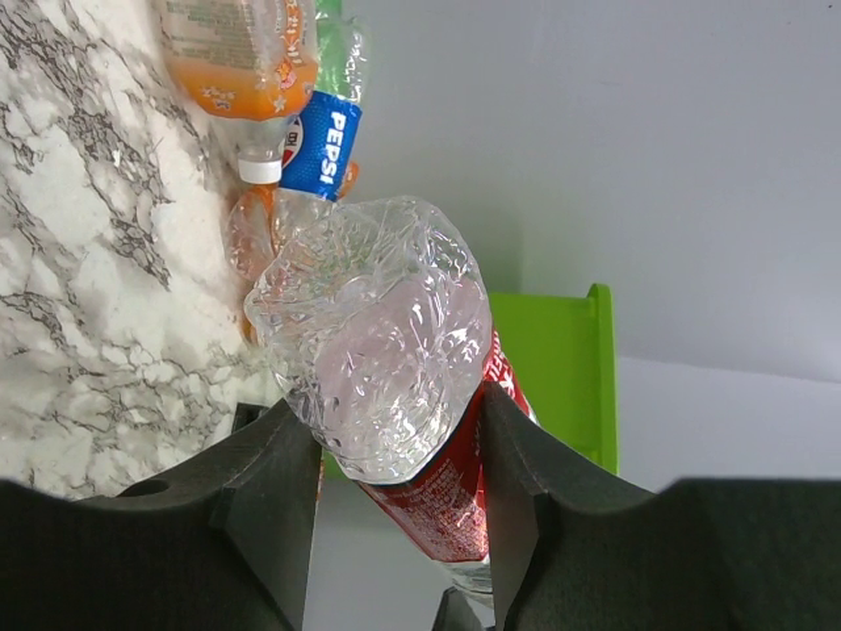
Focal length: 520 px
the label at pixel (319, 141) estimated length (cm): 8
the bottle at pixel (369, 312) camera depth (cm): 10
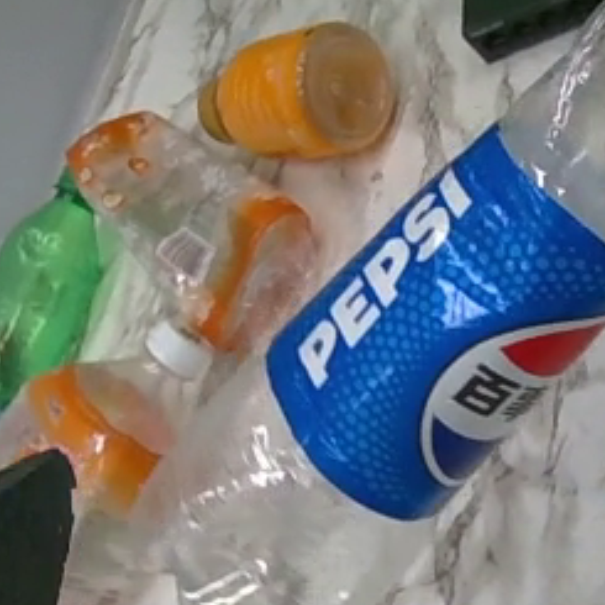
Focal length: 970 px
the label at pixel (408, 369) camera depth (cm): 19
